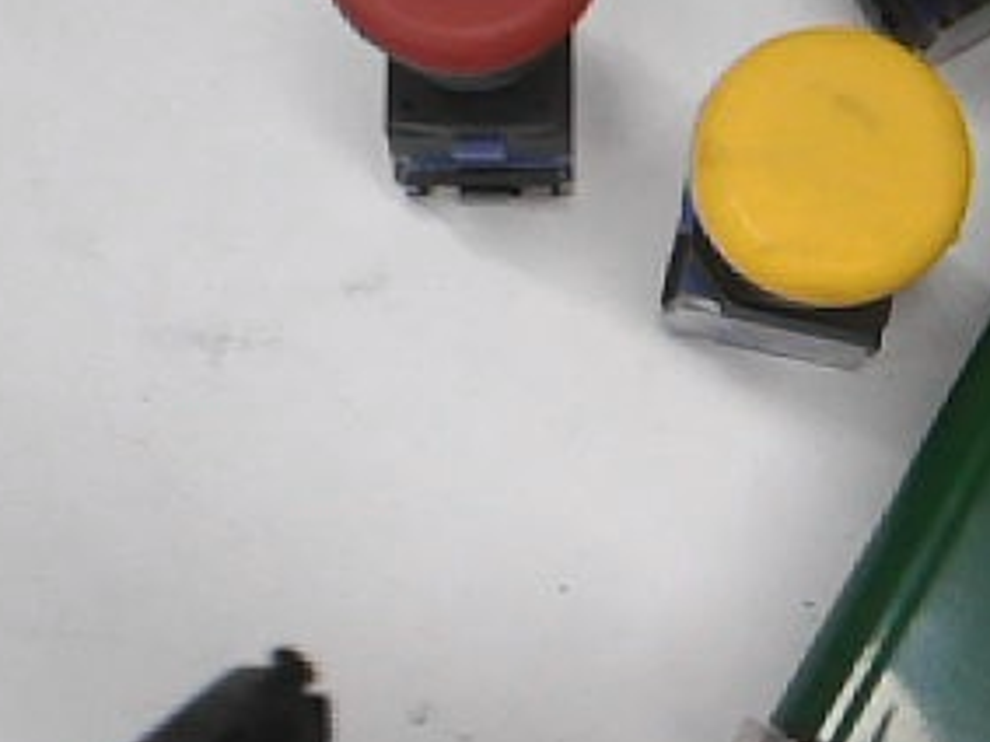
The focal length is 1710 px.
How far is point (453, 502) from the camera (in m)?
0.289
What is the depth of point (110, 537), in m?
0.284
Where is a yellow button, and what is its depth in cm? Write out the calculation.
Location: (827, 141)
Edges: (832, 29), (832, 306)
Size in the image = 306 - 29 = 277 px
Physical size ~ 3.8 cm
Depth = focal length * physical size / size in the image = 1710 * 3.8 / 277 = 23.5 cm
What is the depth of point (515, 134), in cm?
26.6
